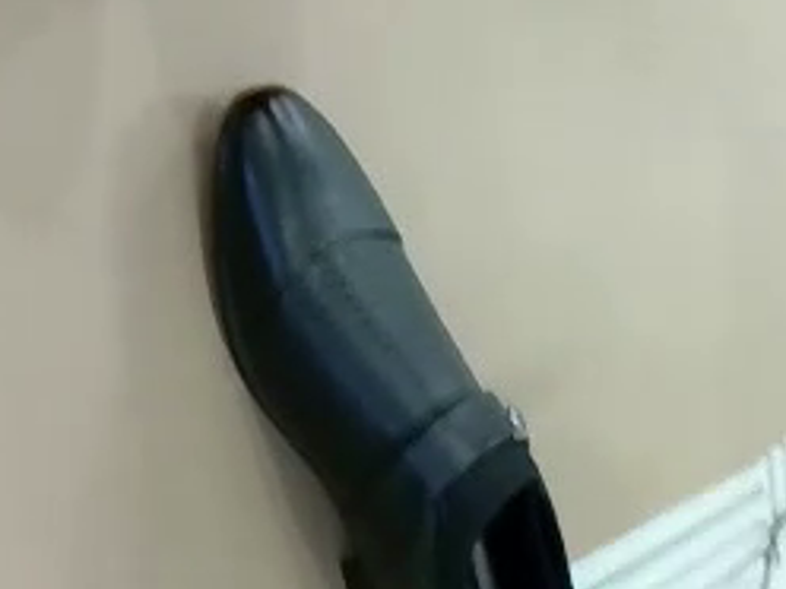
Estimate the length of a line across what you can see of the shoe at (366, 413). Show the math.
True span: about 7.3 cm
Endpoints: (296, 446), (467, 368)
Span in pixels = sqrt((467 - 296)^2 + (446 - 368)^2) = 188 px
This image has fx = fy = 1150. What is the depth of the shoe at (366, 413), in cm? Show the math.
Distance from the camera = focal length * true span / span in pixels = 1150 * 7.3 / 188 = 44.7 cm
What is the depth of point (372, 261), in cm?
43.7
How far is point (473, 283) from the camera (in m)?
0.55
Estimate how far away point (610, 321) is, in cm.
62.5
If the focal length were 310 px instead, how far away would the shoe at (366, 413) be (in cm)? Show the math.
Distance from the camera = focal length * true span / span in pixels = 310 * 7.3 / 188 = 12.0 cm
